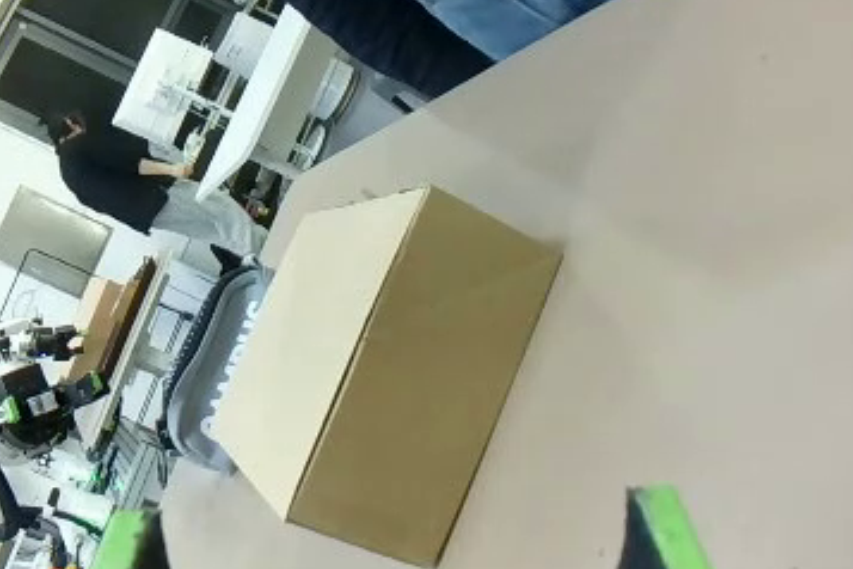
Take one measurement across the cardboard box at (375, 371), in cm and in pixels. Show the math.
Real size: about 18.5 cm
Endpoints: (311, 527), (448, 195)
Size in pixels = sqrt((448 - 311)^2 + (527 - 195)^2) = 359 px
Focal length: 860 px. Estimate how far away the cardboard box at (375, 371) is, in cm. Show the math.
Distance from the camera = focal length * real size / size in pixels = 860 * 18.5 / 359 = 44.3 cm
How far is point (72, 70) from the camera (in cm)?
583.8
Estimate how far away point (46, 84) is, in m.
5.782
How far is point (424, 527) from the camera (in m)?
0.441
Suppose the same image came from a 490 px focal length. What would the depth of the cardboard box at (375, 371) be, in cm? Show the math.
Distance from the camera = focal length * real size / size in pixels = 490 * 18.5 / 359 = 25.3 cm
